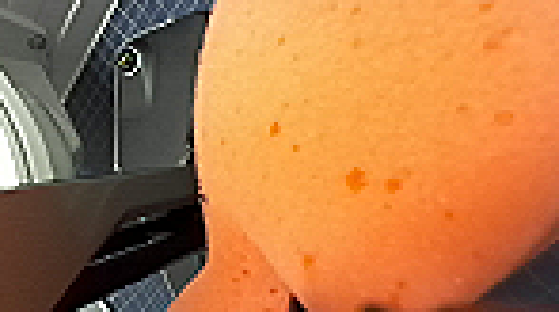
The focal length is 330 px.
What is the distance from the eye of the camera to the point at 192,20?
22.28 inches

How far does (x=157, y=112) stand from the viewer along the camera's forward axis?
594 millimetres

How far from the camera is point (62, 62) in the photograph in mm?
982

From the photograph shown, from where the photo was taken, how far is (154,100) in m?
0.599

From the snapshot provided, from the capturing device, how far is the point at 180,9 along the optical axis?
0.922 meters

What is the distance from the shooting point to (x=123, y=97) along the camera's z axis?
0.633 meters

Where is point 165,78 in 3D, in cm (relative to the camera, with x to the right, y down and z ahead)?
(-20.5, -14.0, 58.8)

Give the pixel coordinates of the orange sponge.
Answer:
(385,142)

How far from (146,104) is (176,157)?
0.129 metres

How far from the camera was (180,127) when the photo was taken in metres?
0.567

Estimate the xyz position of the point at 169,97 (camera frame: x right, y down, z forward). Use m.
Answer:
(-0.196, -0.105, 0.583)

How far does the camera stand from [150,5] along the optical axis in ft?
3.186
